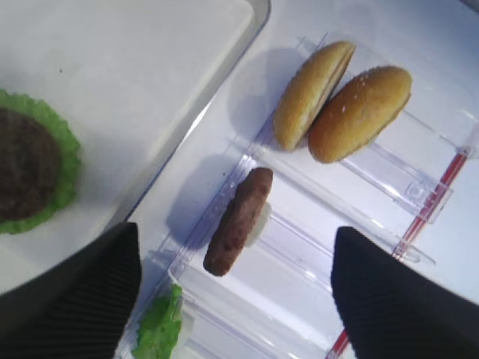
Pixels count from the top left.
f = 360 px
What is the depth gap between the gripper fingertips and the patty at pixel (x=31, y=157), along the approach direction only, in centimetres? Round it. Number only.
16
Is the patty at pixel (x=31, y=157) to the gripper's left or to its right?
left
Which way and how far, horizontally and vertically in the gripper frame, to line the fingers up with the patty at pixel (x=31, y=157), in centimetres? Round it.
left by 16 and down by 3
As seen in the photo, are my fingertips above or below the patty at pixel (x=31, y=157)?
below
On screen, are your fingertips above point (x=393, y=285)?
yes
